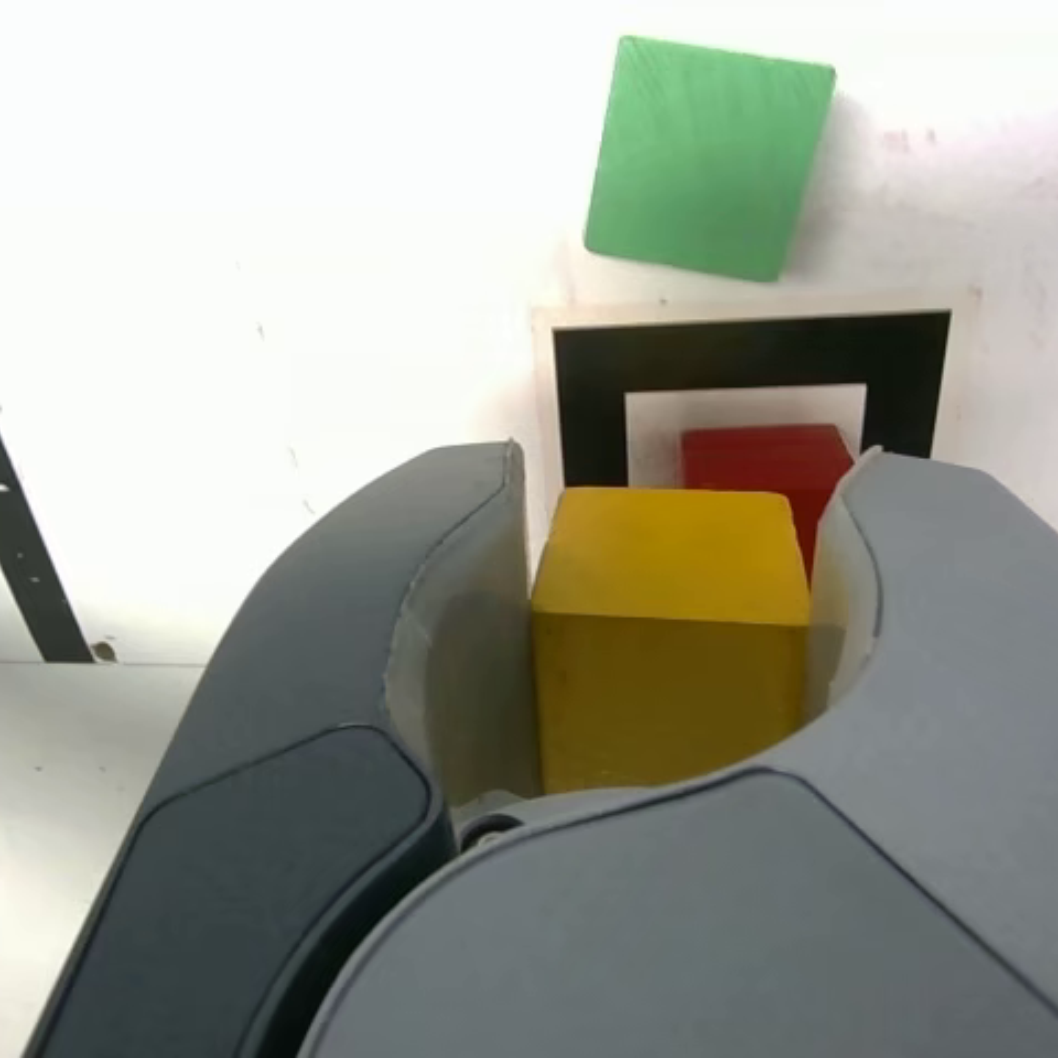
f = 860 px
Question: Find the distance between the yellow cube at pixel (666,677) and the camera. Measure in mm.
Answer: 122 millimeters

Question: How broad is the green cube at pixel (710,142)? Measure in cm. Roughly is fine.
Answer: 4 centimeters

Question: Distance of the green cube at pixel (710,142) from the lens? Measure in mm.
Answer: 161 millimeters

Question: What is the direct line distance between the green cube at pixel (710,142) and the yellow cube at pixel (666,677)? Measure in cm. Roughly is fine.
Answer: 10 centimeters

